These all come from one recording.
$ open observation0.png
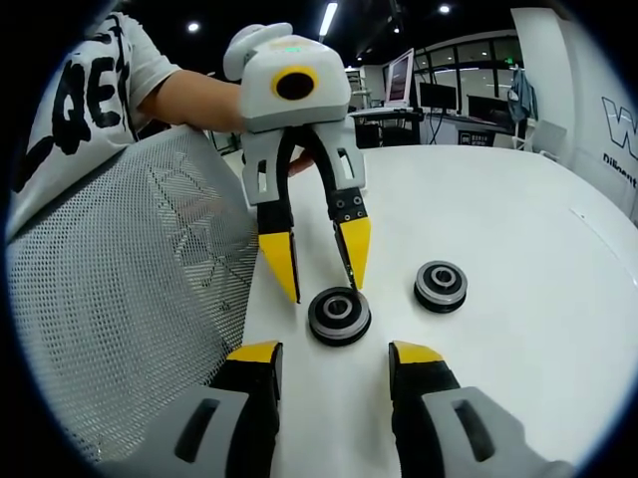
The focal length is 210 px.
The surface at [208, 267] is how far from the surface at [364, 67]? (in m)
5.479
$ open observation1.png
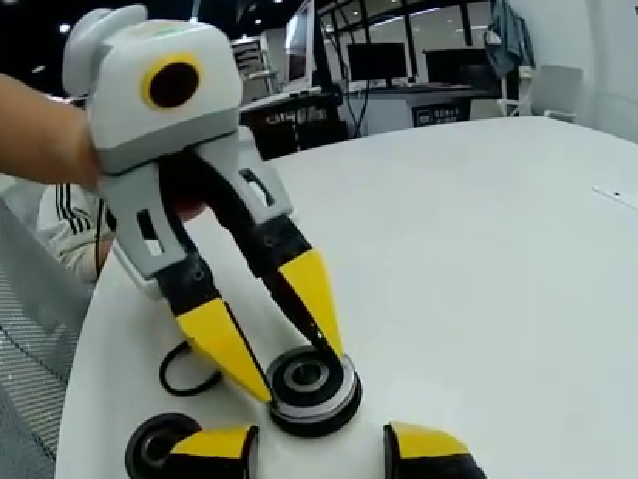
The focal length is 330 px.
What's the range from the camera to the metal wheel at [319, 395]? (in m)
0.122
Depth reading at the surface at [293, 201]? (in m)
0.382
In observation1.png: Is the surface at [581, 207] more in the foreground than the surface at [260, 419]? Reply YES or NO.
NO.
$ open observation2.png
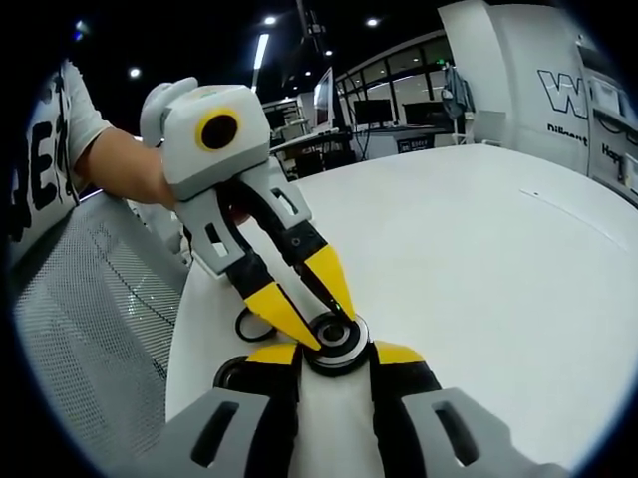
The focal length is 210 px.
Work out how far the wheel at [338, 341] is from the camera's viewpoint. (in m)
0.113
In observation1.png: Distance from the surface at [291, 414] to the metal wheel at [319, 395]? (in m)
0.014
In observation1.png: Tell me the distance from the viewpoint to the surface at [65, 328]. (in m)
0.224
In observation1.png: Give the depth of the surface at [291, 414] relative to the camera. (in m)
0.118
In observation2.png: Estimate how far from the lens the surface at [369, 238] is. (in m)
0.237
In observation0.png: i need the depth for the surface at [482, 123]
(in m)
1.430
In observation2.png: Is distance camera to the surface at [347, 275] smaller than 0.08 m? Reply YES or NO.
NO.
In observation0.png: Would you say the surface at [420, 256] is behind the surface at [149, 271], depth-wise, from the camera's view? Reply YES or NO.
YES.
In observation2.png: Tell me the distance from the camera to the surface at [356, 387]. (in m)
0.102
